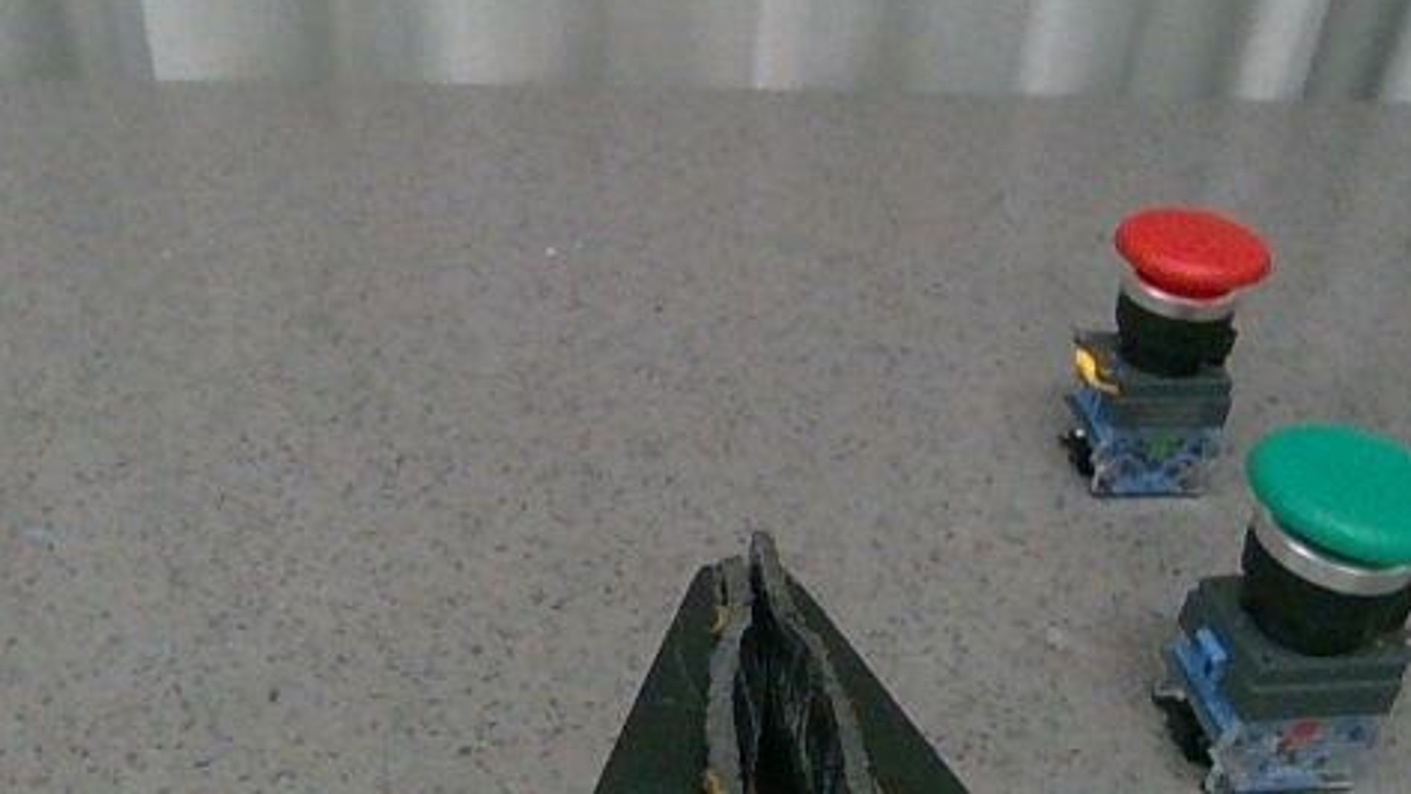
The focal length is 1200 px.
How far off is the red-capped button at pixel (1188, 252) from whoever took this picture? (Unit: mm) Approximately 303 millimeters.
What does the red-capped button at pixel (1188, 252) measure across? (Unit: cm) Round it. Approximately 4 centimeters.
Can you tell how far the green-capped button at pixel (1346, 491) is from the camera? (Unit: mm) Approximately 217 millimeters.
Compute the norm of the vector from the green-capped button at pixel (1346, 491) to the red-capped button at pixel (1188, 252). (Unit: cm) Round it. Approximately 10 centimeters.
